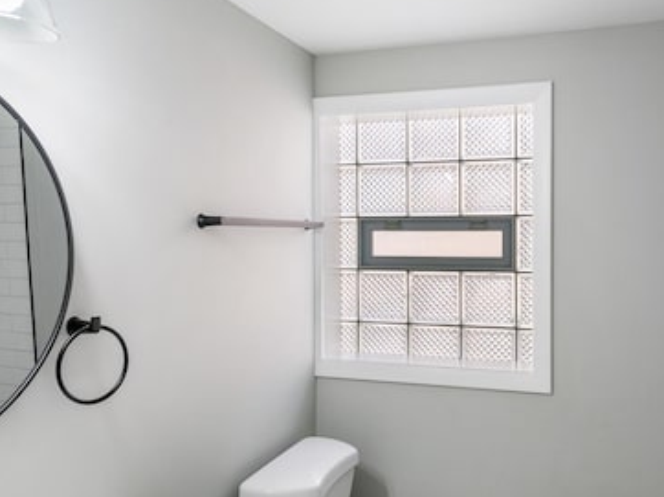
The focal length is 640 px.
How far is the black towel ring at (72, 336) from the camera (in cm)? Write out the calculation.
Endpoints: (92, 315), (92, 405)
True size ≈ 20.3 cm
Size in pixels = 405 - 315 = 90 px
Depth = focal length · true size / size in pixels = 640 · 20.3 / 90 = 144.4 cm
